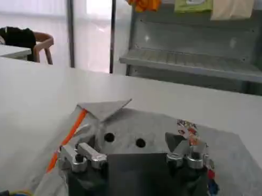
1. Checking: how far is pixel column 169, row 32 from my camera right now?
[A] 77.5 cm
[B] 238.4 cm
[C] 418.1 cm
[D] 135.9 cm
D
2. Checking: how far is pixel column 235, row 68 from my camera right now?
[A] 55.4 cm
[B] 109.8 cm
B
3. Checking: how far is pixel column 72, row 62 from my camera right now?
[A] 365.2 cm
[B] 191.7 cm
B
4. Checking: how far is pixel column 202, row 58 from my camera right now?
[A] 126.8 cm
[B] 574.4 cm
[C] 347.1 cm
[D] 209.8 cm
A
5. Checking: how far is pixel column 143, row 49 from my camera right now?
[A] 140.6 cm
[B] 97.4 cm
A
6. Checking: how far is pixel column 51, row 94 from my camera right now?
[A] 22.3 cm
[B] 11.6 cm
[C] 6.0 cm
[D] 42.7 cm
D
